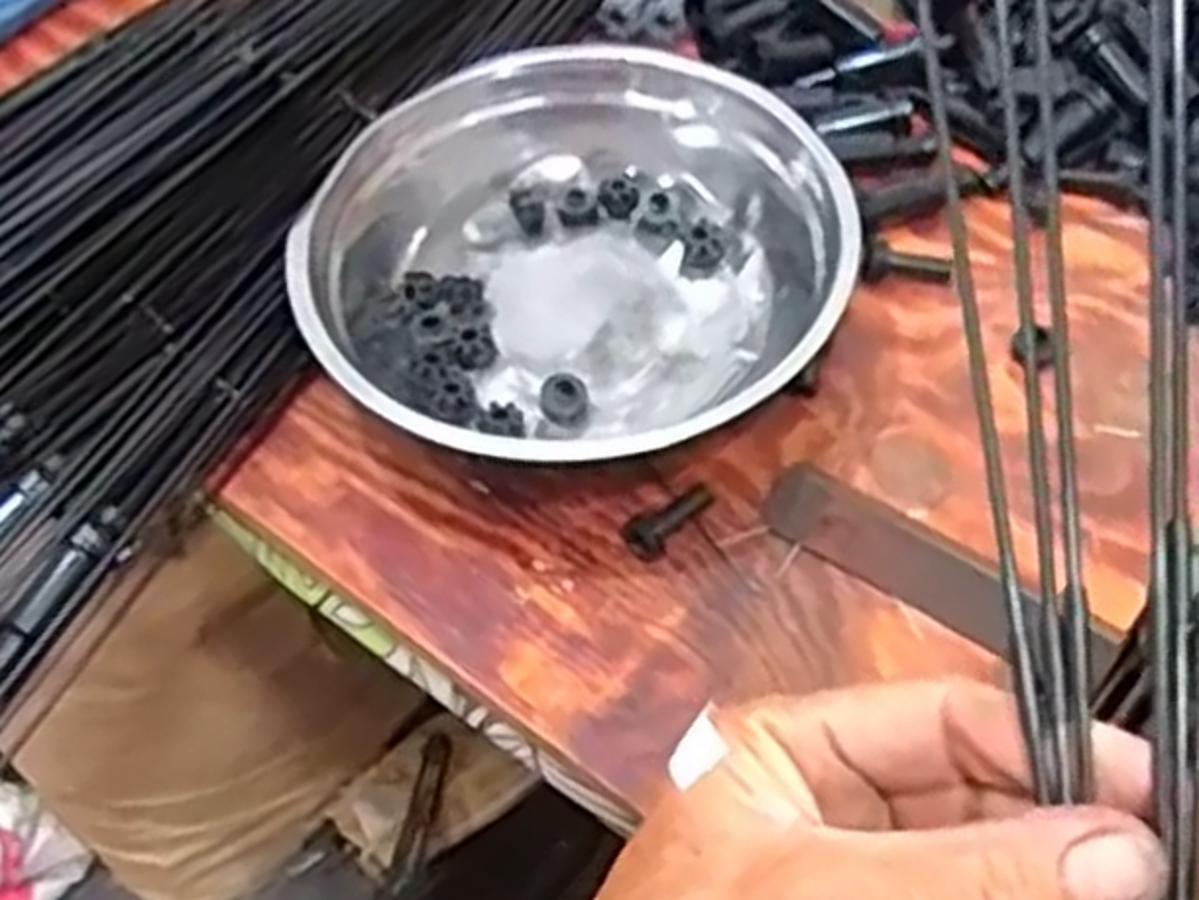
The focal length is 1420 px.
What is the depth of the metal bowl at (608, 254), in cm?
58.1
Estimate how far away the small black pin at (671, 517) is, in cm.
55.1
